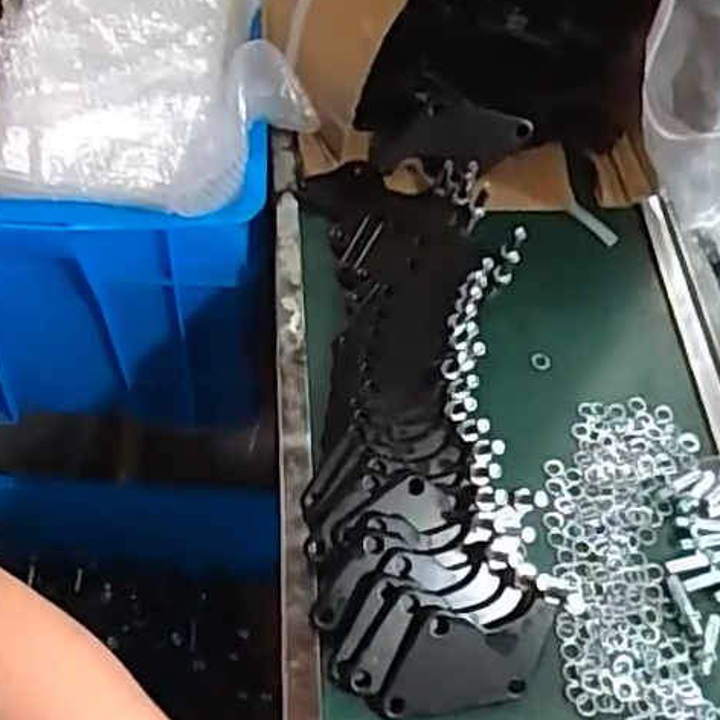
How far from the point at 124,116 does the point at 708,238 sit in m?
0.452

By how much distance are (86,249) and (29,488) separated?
0.471 metres

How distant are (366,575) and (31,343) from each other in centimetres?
41.8

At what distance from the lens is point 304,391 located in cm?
59.2

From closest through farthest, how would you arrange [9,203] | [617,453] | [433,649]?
[433,649] < [617,453] < [9,203]

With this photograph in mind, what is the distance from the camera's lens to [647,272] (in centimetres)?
68.9

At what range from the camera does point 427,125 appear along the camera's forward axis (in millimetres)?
725

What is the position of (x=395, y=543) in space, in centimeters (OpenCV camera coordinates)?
(2.0, 10.7, 49.4)

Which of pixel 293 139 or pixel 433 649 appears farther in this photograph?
pixel 293 139

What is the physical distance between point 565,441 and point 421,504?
0.125m

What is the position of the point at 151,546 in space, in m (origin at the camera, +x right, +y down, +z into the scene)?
(-0.267, 0.240, 1.071)

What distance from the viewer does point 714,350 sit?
0.642m

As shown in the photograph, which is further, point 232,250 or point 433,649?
point 232,250

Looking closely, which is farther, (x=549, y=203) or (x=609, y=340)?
(x=549, y=203)

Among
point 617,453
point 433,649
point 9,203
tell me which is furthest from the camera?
point 9,203

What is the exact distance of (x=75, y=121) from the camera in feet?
2.112

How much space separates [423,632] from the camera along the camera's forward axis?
466 millimetres

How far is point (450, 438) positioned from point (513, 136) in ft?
0.958

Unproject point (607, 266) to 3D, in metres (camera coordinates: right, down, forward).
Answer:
(0.189, -0.069, 0.695)

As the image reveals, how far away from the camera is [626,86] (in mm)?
692

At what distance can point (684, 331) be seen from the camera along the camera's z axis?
64.8 cm

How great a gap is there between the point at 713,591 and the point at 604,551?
0.064m

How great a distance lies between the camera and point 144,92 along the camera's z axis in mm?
651
